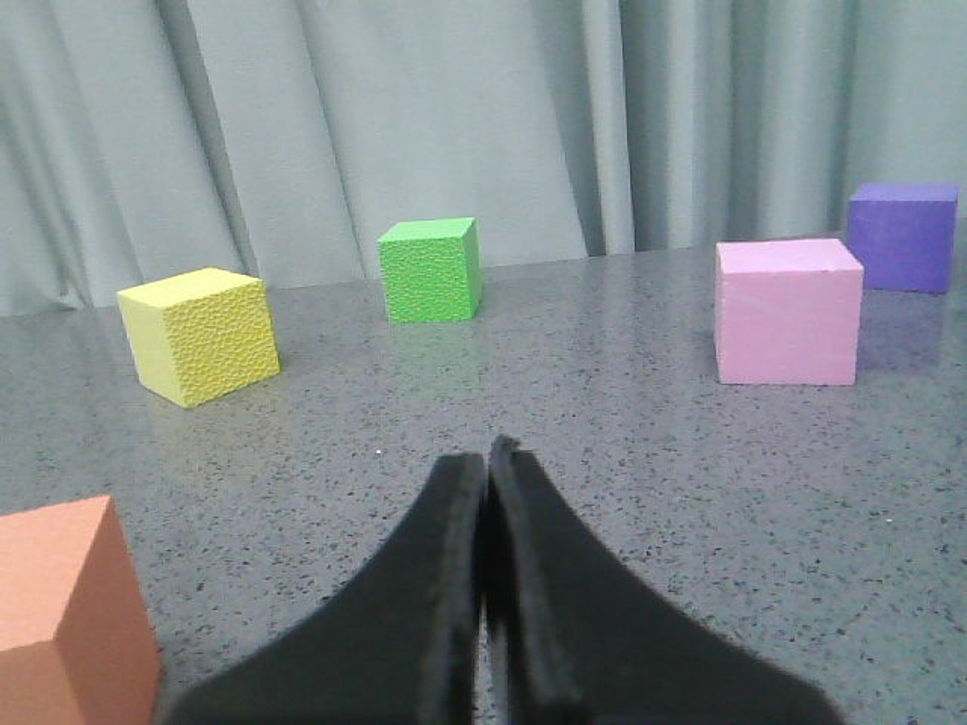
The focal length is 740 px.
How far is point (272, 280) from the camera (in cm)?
63.6
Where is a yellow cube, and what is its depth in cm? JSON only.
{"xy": [198, 334], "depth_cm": 41.0}
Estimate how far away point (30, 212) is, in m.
0.622
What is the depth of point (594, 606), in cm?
7.3
